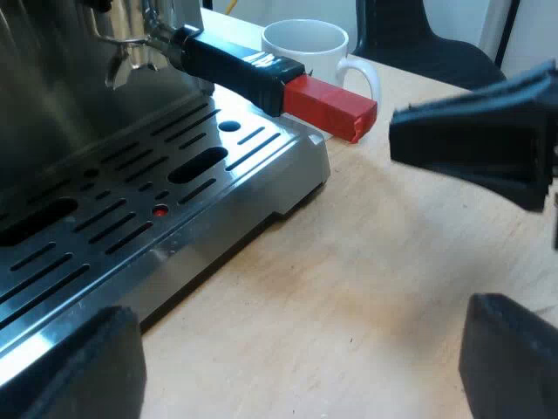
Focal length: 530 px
the depth at point (307, 267)?
Answer:
It's 0.396m away.
what is distance between point (336, 297) and the dark chair seat located at (418, 39)
Answer:
I get 0.820m.
Please compute the straight-line distance between the slotted steel drip tray located at (131, 218) and the espresso machine located at (52, 96).
Answer:
~0.102m
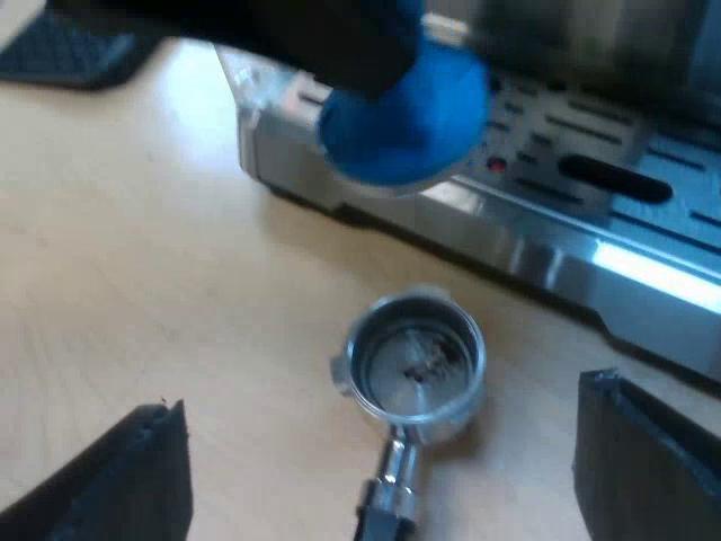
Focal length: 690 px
the depth at the holder located at (415, 358)?
Answer:
It's 0.305m away.
what is distance between the holder located at (415, 358) and the counter located at (147, 282)
Answer:
I get 0.188m.
Please compute the straight-line distance between point (104, 182) and point (499, 167).
Answer:
~0.271m
